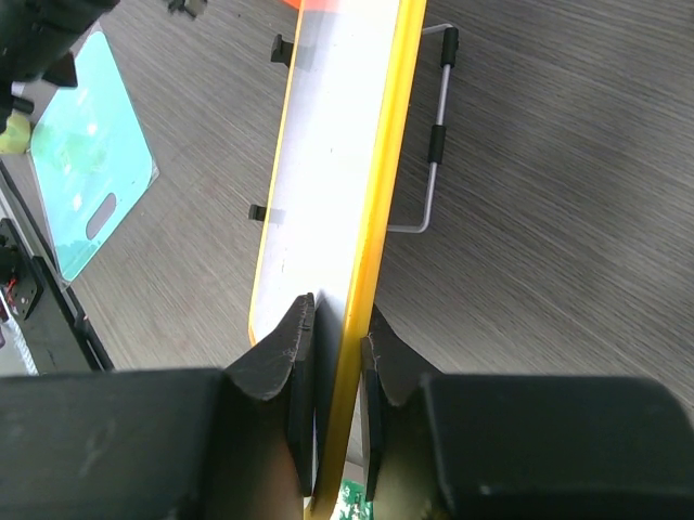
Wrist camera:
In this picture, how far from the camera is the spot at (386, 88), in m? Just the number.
0.110
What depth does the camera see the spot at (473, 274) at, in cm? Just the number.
29.4
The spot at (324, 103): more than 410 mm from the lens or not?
no
